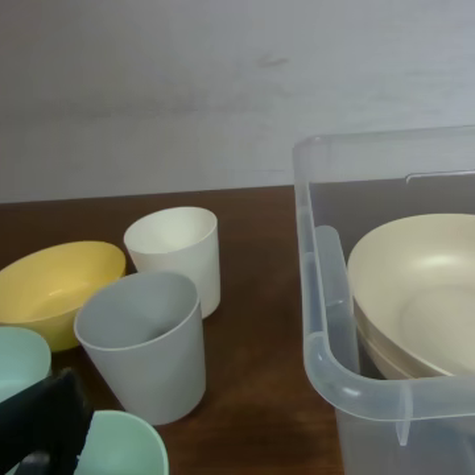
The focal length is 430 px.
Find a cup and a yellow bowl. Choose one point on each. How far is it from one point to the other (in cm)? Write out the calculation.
Cup: at (137, 323), depth ~ 29.9 cm
Yellow bowl: at (32, 297), depth ~ 39.7 cm
Offset in the image plane ~ 13.6 cm
Depth offset = 39.7 - 29.9 = 9.8 cm
Distance = sqrt(offset in the image plane**2 + depth offset**2) = sqrt(13.6**2 + 9.8**2) = 16.8 cm
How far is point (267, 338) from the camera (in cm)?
35.5
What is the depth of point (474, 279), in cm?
35.5
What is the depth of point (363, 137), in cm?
36.5
